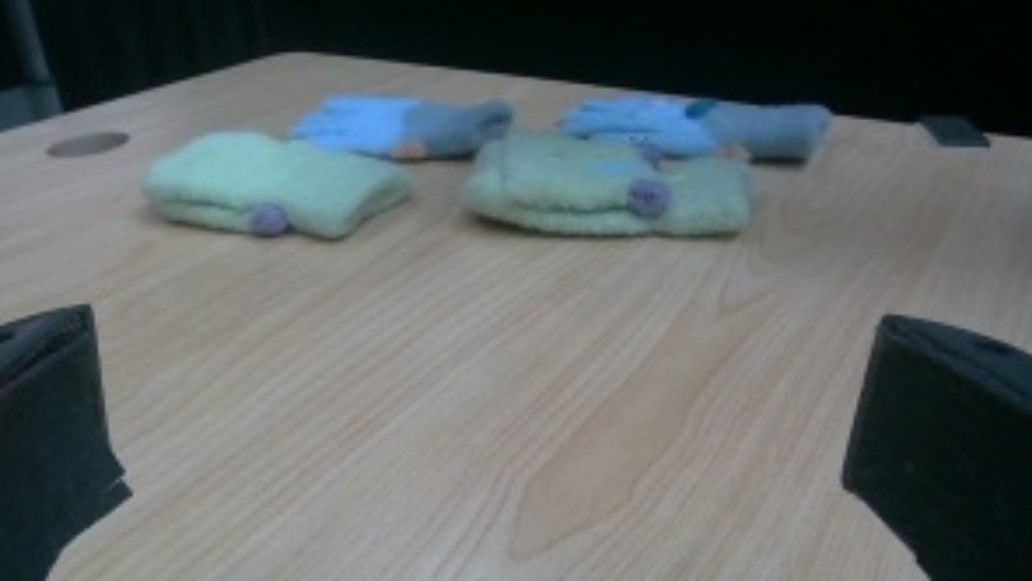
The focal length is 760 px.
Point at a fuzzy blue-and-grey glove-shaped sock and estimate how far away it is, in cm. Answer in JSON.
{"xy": [690, 127], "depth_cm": 39.0}
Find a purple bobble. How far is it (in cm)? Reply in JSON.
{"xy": [648, 194], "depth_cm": 29.7}
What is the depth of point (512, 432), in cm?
20.7
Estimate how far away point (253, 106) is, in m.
0.523
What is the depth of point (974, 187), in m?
0.330
